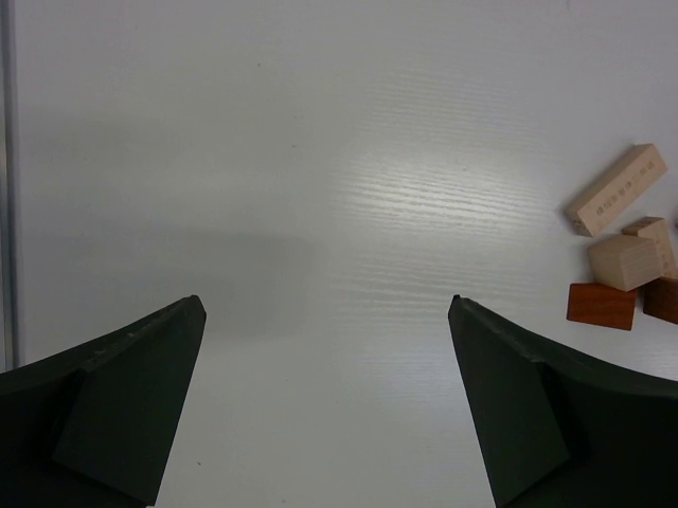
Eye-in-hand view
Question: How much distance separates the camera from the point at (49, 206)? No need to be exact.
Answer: About 0.25 m.

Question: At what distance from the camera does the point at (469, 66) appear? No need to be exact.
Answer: About 0.27 m.

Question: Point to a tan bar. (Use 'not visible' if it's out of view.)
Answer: (616, 189)

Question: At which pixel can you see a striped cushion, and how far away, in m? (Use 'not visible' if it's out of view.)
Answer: not visible

